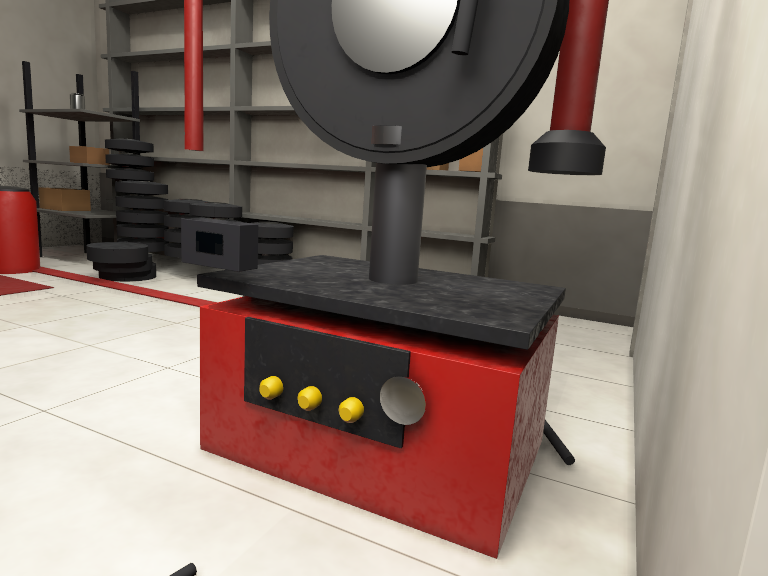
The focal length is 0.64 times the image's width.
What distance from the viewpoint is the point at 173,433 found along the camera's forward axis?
1.732 meters

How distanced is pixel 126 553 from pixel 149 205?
3.885 meters

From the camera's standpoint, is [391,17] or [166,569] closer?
[166,569]

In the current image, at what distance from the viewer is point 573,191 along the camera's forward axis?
3.768m

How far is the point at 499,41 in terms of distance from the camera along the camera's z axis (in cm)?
127.6

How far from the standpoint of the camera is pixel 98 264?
13.031 feet

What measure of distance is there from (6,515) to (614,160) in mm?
3819

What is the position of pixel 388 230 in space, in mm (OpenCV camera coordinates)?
(14, -175, 1532)

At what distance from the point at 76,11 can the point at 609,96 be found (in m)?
5.597

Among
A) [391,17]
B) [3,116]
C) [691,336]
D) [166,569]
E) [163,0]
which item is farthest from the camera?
[3,116]

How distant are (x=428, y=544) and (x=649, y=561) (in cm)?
50.1

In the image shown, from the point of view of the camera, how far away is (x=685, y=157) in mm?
1656

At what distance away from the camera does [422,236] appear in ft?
12.195

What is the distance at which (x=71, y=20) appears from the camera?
548.0cm

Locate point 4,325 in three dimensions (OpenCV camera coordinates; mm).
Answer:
(-2091, 207, 2768)

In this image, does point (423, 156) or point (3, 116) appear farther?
point (3, 116)

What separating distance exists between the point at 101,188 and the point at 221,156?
2.287 metres

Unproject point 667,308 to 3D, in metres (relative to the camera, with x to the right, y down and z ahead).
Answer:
(0.829, 0.060, 1.470)

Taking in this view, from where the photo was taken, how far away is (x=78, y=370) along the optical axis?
7.278ft

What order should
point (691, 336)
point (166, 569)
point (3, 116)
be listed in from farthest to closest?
point (3, 116), point (166, 569), point (691, 336)

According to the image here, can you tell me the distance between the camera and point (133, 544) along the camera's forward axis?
3.942ft

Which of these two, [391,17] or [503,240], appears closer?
[391,17]

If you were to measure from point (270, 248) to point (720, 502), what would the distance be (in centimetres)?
370.5
